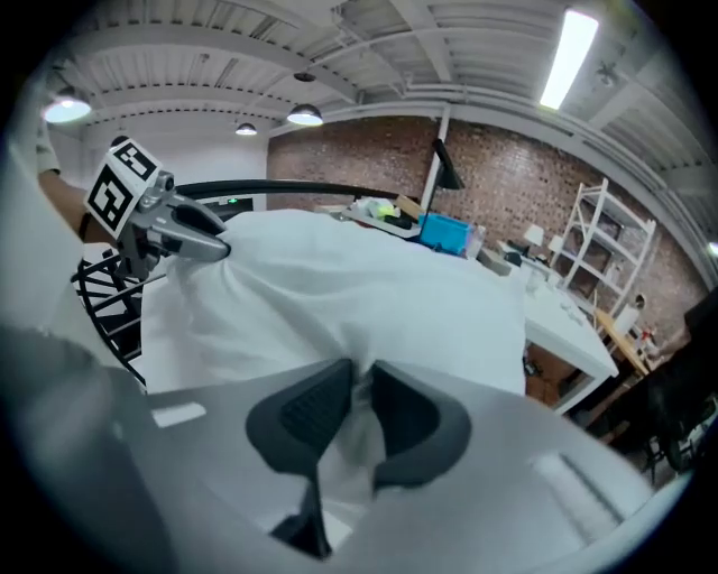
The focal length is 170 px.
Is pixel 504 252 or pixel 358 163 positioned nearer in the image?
pixel 504 252

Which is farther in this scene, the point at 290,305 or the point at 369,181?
the point at 369,181

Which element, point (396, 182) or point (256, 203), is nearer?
point (396, 182)

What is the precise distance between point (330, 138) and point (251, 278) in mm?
4437

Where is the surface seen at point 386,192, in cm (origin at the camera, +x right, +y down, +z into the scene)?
(29.2, -100.9, 182.9)

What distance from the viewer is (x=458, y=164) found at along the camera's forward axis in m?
2.040

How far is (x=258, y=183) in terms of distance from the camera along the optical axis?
75.5 cm

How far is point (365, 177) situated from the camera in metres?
3.035

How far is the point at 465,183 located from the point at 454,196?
25.6 cm

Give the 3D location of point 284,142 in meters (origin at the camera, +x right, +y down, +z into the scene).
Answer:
(-2.355, -4.169, 4.074)

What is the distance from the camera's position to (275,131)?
3943 millimetres

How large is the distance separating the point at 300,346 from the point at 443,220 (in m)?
1.371

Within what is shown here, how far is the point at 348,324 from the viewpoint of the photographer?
0.115m

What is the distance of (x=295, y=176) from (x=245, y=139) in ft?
7.648

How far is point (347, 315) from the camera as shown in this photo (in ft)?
0.386

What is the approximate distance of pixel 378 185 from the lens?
9.632 feet

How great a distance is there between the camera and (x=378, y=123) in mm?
2469
